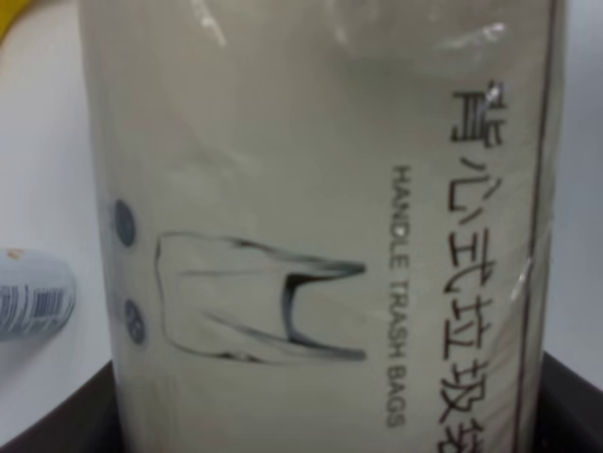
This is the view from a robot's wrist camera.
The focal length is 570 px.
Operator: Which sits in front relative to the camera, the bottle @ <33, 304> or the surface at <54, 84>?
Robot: The bottle @ <33, 304> and the surface at <54, 84> differ in depth, and the closer of them is the bottle @ <33, 304>.
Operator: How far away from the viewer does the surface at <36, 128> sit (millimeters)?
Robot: The range from the camera to the surface at <36, 128> is 346 millimeters.
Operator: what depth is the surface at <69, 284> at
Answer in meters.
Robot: The surface at <69, 284> has a depth from the camera of 0.323 meters.
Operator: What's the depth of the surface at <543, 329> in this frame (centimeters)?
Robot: The surface at <543, 329> sits 25.4 centimeters from the camera.
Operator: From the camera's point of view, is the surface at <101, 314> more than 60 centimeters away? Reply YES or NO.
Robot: NO.
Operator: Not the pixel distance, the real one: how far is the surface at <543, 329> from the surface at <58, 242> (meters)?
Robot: From the surface at <543, 329> to the surface at <58, 242> it is 0.263 meters.
